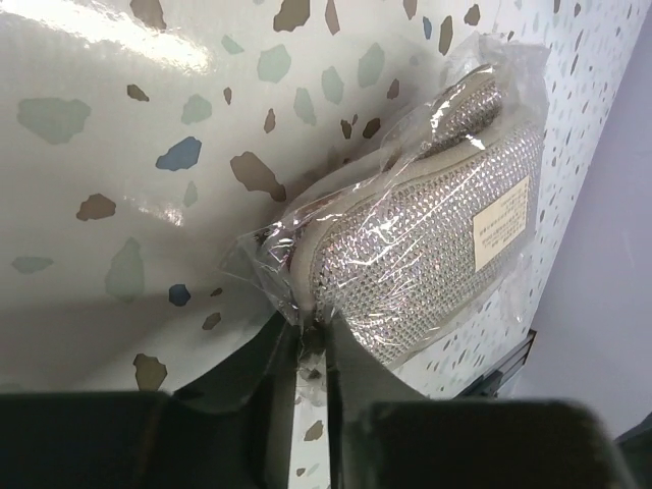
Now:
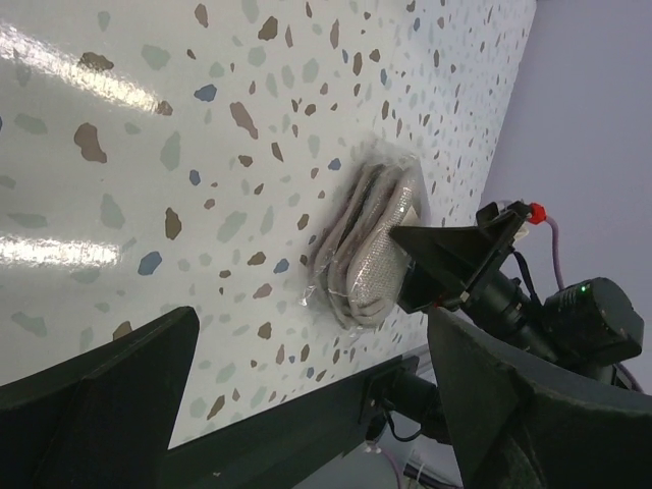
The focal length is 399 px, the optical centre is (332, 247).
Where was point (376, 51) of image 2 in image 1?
[475, 8]
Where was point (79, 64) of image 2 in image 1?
out of view
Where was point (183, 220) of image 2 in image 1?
[170, 360]
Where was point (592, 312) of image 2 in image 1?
moved
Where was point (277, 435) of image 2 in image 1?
out of view
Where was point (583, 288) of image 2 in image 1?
moved
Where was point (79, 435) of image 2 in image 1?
on the gripper
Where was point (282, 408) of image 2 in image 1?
out of view
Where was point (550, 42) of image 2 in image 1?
out of view
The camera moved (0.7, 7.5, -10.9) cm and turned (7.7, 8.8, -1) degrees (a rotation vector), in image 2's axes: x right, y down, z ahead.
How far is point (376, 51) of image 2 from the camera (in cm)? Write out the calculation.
Same point in image 1: (475, 8)
Lens distortion: small
Corrected for the turn = (475, 8) rotated by (-7.7, -8.8, 1) degrees = (405, 85)
Parallax in y = 85 - 51 = 34 px
Pixels from centre = 85 - 247 = -162 px
Depth = (focal length * move down - pixels from centre * move ahead) / parallax = (399 * 7.5 - (-162) * (-10.9)) / 34 = (2992.5 - 1765.8) / 34 = 1226.7 / 34 = 36.1 cm
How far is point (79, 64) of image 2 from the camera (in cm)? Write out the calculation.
Same point in image 1: out of view, so can't triangulate
Depth by eye ≈ 17.3 cm
